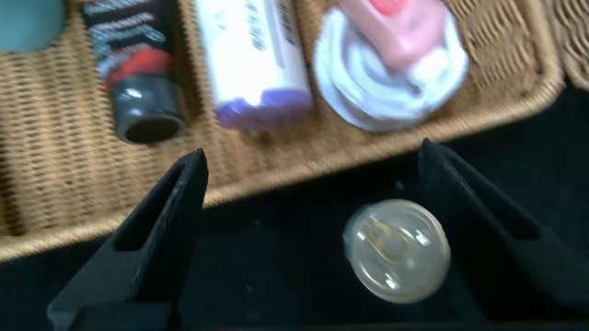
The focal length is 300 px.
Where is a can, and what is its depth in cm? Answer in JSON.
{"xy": [397, 250], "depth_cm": 19.8}
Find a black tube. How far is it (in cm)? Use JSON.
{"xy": [138, 68], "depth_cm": 18.8}
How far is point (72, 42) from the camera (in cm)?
23.2
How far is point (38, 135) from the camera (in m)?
0.23
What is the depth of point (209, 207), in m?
0.23
